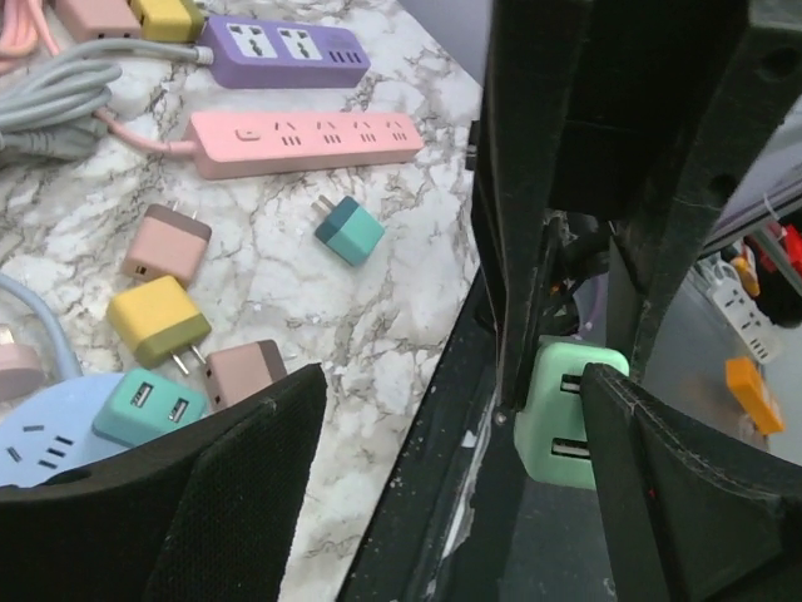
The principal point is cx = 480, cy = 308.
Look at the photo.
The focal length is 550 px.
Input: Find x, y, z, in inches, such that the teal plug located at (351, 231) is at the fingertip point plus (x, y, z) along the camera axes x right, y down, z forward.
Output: (-3.9, -3.2, 11.9)
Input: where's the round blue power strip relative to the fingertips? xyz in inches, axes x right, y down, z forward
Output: (-8.2, 1.9, 4.5)
